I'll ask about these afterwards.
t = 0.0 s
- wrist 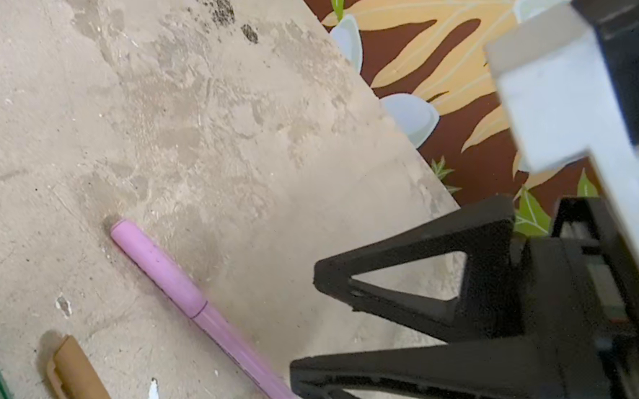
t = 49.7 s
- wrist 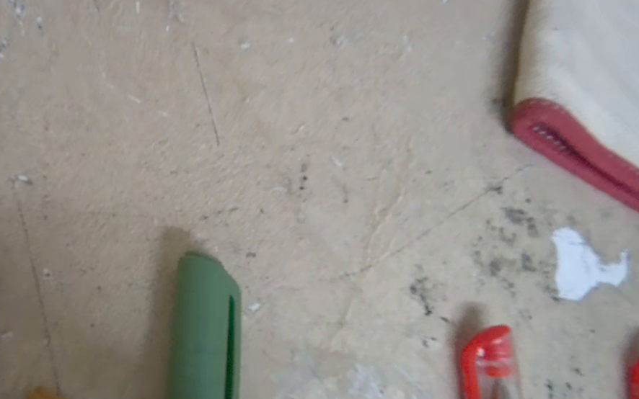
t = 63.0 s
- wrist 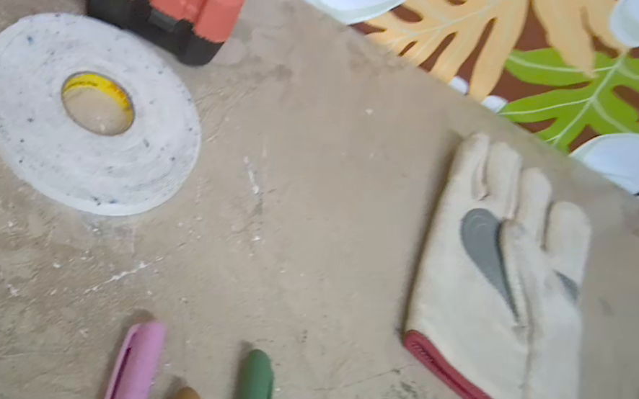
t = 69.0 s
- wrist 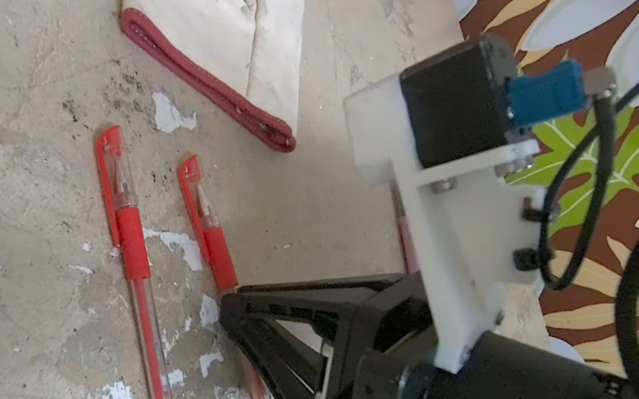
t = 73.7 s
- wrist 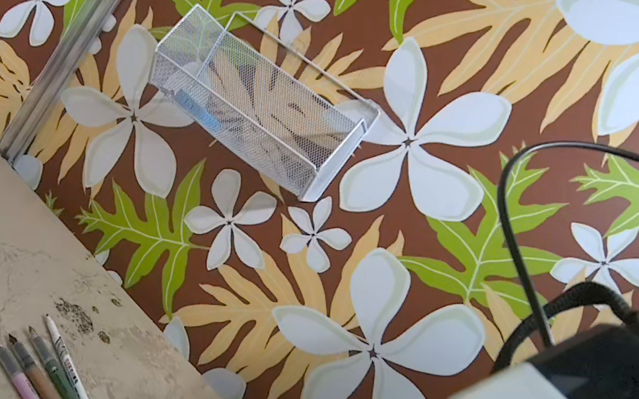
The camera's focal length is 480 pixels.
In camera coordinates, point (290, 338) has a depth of 0.72 m.
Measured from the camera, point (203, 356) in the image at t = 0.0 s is 0.23 m away.
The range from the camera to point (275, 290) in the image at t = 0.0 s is 0.29 m.
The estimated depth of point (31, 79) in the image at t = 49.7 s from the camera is 0.10 m.
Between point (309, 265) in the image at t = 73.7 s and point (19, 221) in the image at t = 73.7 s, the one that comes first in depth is point (19, 221) in the image at t = 73.7 s.
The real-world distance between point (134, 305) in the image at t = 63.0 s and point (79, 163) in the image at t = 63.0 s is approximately 0.07 m.
